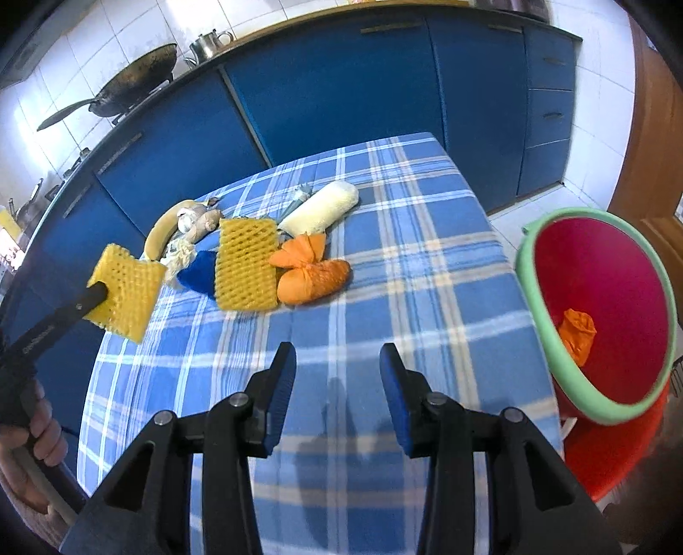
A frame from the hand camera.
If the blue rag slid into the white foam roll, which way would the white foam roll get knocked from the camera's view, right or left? right
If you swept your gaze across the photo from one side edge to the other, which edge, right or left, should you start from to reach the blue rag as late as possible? right
